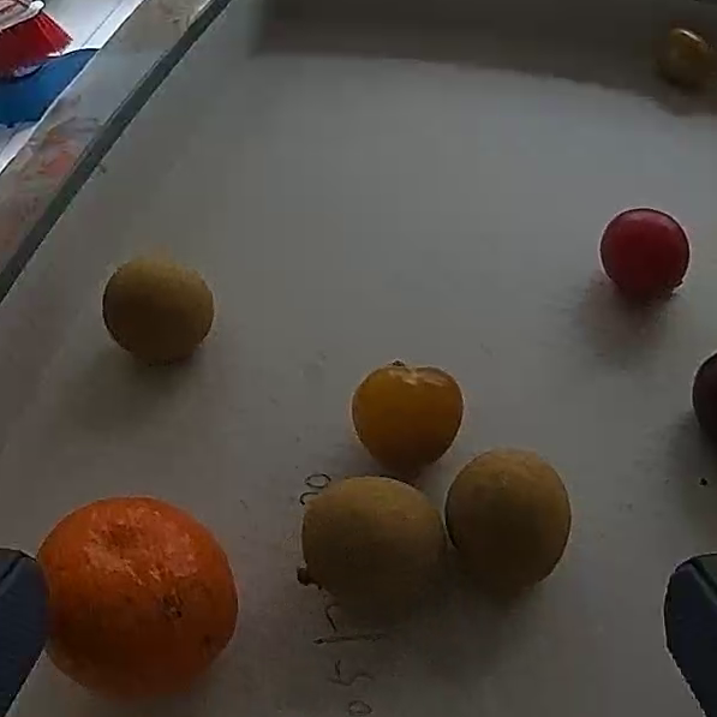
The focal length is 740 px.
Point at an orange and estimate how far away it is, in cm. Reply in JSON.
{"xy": [142, 592], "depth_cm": 11.3}
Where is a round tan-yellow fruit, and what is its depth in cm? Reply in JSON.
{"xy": [155, 305], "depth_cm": 16.9}
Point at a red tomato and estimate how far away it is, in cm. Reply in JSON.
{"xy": [643, 245], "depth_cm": 16.8}
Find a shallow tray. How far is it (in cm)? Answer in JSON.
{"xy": [395, 148], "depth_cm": 22.3}
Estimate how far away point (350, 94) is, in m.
0.24
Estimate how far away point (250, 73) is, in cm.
25.3
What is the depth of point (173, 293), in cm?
17.0
